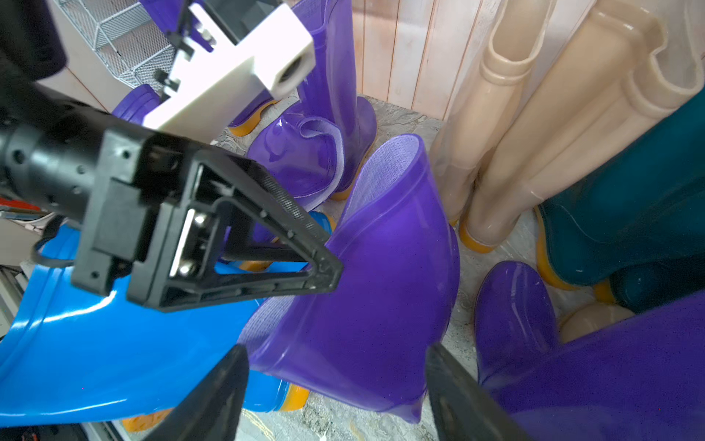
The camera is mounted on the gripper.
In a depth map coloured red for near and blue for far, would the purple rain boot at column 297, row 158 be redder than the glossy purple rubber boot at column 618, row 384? no
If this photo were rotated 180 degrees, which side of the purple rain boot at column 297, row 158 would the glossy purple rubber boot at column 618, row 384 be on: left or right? left
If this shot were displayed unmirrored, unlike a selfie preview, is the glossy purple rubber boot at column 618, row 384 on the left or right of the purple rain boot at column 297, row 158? right
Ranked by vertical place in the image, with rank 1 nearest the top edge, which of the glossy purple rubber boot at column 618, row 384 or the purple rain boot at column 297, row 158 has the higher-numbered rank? the glossy purple rubber boot
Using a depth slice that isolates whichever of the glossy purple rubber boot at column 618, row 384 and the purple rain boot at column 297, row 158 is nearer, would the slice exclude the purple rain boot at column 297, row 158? yes
